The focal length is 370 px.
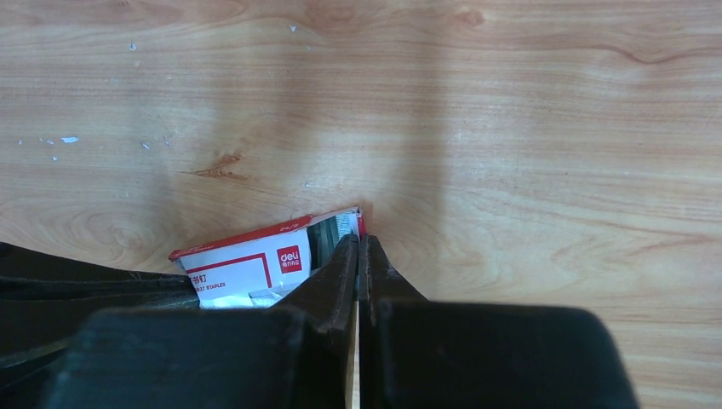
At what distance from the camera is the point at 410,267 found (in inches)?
6.02

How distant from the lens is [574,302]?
0.145m

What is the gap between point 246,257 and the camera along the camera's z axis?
0.500ft

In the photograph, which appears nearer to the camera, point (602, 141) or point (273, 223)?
point (602, 141)

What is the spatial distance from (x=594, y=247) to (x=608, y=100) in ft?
0.178

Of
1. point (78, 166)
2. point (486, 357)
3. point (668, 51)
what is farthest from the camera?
point (78, 166)

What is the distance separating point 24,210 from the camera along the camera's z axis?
17.9 cm

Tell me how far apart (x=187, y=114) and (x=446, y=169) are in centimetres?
10.8

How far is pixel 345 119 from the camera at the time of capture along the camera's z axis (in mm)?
142

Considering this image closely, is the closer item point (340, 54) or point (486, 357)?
point (486, 357)

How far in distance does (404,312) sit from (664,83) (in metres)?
0.141

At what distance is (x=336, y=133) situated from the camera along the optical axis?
0.472ft

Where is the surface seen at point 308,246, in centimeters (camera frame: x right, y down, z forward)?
(-1.9, 1.8, 14.7)

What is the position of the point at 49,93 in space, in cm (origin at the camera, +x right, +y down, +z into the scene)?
(-13.6, -4.8, 16.0)

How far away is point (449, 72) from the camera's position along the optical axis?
0.132m

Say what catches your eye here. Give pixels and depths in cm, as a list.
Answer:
- box (247, 260): 15.3 cm

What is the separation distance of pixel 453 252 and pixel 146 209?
13.8cm

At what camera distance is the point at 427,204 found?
14.5 cm
